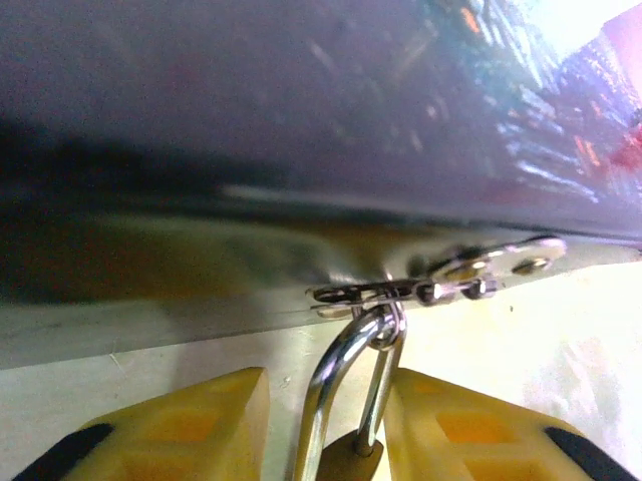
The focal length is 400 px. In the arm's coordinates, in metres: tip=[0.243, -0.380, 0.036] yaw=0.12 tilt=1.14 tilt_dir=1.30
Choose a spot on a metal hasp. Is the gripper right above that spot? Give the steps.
Metal hasp: at (377, 328)
Spot straight below the gripper: (277, 373)
Offset right in the picture ~ -0.019 m, ignoring height (the point only appears right of the landing spot because of the viewpoint)
Offset up in the picture ~ -0.003 m
Picture right, in the arm's axes = (cos(yaw), sin(yaw)) = (cos(0.12), sin(0.12)) = (0.993, 0.120)
Picture up, in the arm's axes = (-sin(yaw), cos(yaw)) = (-0.120, 0.993)
Move = offset right * picture right + offset up * picture up = -0.019 * (0.993, 0.120) + (-0.003) * (-0.120, 0.993) = (-0.019, -0.005) m
New position = tip + move = (0.243, -0.380) + (-0.019, -0.005) = (0.224, -0.385) m
Distance to move = sqrt((-0.019)**2 + (-0.005)**2) = 0.01965 m
Lined up (within 0.02 m)? 0.01965 < 0.02, so yes
